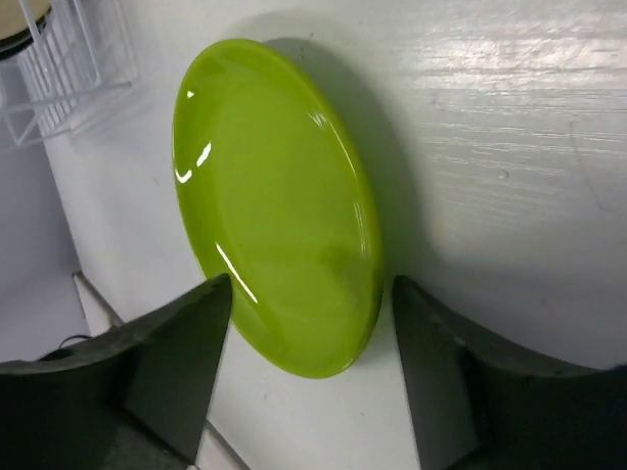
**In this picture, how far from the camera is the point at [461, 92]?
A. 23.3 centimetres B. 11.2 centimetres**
B

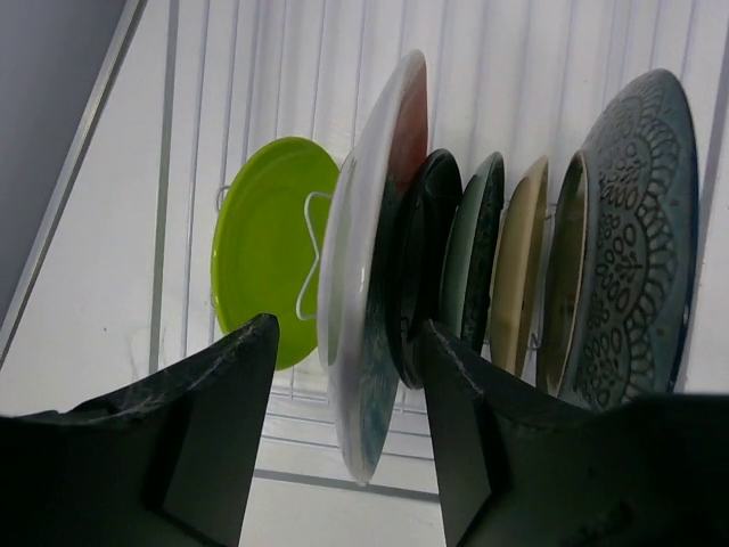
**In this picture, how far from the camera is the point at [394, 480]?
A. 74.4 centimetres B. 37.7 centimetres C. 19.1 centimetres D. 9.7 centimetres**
B

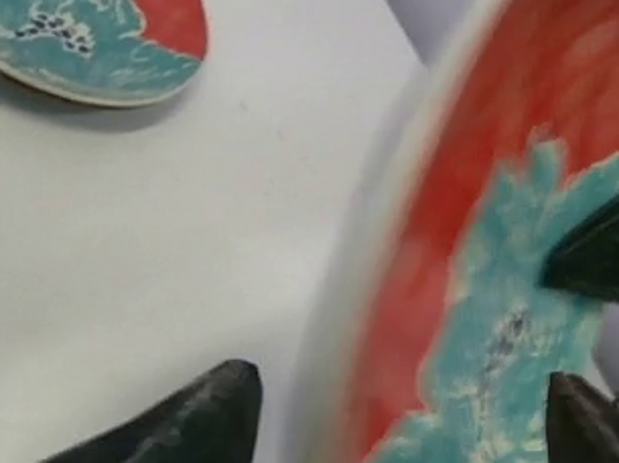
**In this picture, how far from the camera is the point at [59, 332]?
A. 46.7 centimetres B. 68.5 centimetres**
A

